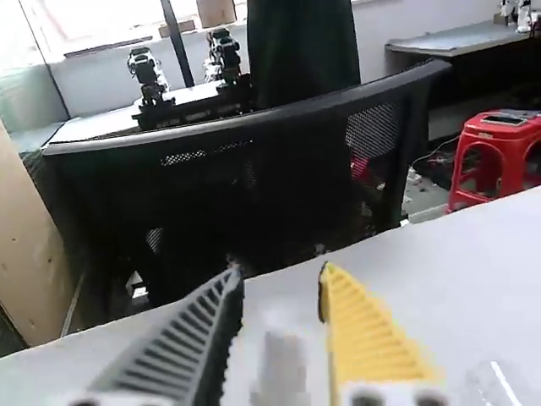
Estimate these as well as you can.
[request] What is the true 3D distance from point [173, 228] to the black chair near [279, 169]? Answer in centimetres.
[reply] 17.9 centimetres
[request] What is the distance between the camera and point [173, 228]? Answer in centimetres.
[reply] 54.6 centimetres
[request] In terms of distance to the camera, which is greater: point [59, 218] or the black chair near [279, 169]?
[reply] Point [59, 218]
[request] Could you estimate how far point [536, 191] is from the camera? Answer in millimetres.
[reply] 485 millimetres
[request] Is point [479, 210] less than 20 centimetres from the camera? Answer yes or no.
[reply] No
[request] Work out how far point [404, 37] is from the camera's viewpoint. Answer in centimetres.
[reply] 183.5 centimetres
